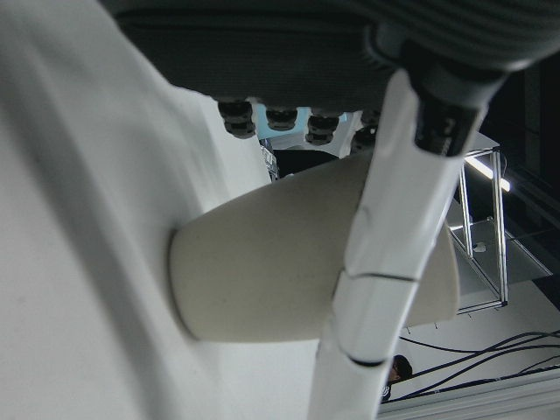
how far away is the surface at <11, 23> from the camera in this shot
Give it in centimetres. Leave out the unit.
11.0
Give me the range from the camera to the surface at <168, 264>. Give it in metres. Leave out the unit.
0.169
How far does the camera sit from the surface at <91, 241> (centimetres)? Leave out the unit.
12.1
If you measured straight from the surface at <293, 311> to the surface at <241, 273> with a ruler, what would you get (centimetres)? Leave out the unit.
2.4
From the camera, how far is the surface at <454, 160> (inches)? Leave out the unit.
3.3
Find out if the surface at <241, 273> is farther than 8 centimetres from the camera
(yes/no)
Yes
